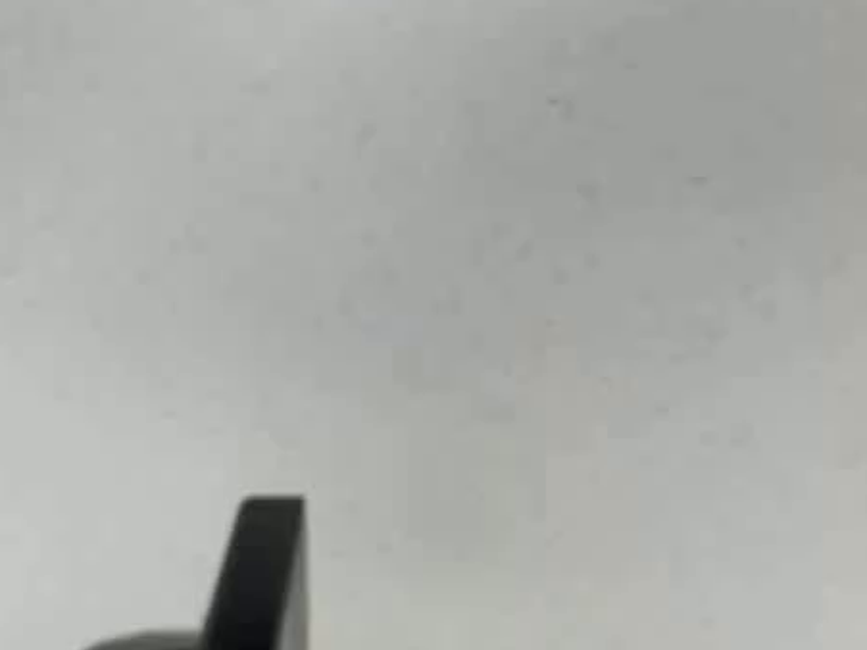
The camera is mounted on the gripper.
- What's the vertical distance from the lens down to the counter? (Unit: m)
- Around 0.332 meters.
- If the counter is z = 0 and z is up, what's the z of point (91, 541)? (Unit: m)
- Around 0.000 meters.
